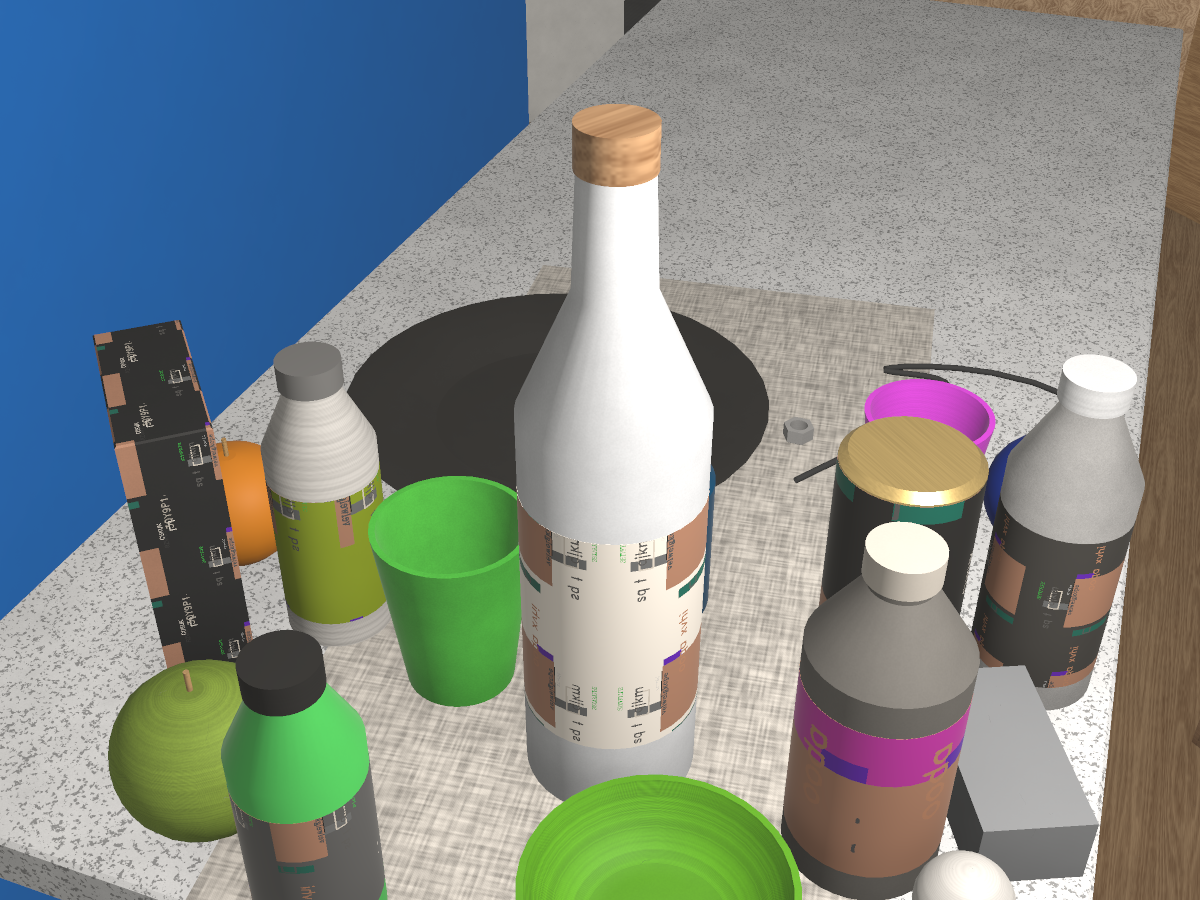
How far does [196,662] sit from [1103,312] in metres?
0.666

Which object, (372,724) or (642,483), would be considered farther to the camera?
(372,724)

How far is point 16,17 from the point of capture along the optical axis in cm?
92.8

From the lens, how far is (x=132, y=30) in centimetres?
104.0

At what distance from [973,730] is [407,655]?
256mm

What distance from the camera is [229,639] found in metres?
0.619

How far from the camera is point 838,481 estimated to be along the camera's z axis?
62.7 centimetres

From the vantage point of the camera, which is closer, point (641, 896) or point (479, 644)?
point (641, 896)

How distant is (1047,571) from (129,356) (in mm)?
409

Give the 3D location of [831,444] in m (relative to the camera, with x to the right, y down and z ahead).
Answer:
(0.138, -0.003, 0.840)

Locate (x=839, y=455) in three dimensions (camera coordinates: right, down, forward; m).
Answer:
(0.107, 0.002, 0.627)

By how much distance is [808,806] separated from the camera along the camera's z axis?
1.850 feet

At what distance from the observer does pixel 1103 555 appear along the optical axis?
2.004ft

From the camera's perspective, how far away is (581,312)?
1.633 feet

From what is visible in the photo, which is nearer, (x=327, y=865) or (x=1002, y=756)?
(x=327, y=865)

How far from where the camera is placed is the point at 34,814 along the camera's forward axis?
61.1 centimetres

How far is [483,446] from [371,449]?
0.182 metres
